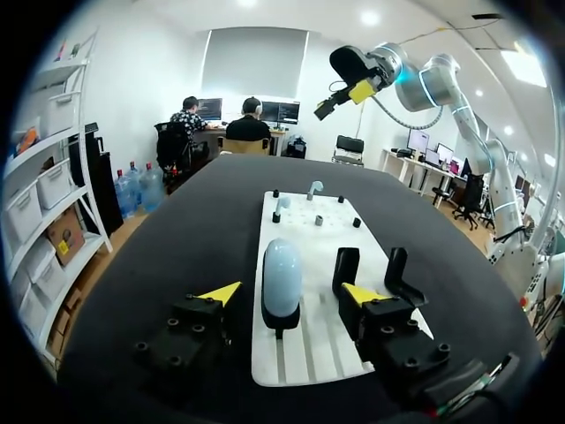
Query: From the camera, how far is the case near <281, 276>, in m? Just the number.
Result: 0.105
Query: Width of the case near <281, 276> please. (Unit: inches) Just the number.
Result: 1.0
